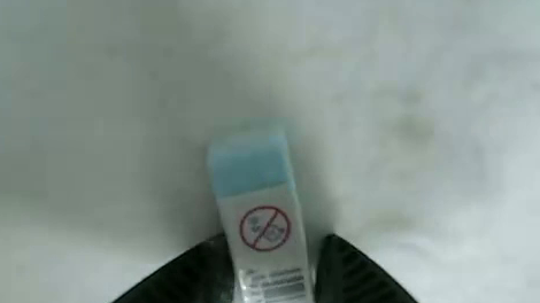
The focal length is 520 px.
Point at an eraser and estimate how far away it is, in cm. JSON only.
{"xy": [248, 163], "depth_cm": 12.7}
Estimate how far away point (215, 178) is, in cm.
12.8
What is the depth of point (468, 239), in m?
0.143
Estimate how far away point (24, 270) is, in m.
0.142
